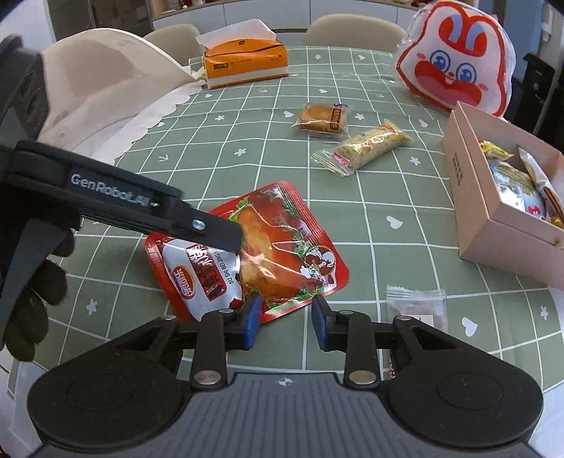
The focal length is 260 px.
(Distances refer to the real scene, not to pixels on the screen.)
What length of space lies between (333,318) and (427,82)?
1.446ft

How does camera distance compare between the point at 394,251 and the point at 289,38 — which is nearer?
the point at 394,251

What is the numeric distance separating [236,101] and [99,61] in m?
0.36

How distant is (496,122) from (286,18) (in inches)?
46.80

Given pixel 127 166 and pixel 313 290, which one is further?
pixel 127 166

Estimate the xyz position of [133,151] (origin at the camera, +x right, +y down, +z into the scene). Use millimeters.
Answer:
(-213, -120, 309)

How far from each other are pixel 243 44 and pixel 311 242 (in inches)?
17.36

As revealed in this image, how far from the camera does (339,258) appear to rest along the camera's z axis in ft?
0.61

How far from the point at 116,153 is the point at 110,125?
16.6 centimetres

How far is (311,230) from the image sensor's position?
0.18 m

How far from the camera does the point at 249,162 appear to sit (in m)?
0.27

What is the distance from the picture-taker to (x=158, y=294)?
180mm

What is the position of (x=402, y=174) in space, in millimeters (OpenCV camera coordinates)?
(125, -67, 255)

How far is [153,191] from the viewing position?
9.5cm

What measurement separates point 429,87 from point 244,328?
464mm

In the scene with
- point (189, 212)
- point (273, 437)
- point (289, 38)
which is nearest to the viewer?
point (273, 437)

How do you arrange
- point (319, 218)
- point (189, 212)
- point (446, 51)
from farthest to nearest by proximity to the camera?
point (446, 51)
point (319, 218)
point (189, 212)

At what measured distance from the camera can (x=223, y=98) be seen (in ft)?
1.29

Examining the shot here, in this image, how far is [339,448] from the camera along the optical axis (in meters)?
0.04

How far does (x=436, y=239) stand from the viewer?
20.2 centimetres

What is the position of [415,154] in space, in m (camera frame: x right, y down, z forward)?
(0.158, -0.101, 0.278)

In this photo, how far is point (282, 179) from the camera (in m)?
0.25

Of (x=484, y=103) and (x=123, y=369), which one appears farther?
(x=484, y=103)
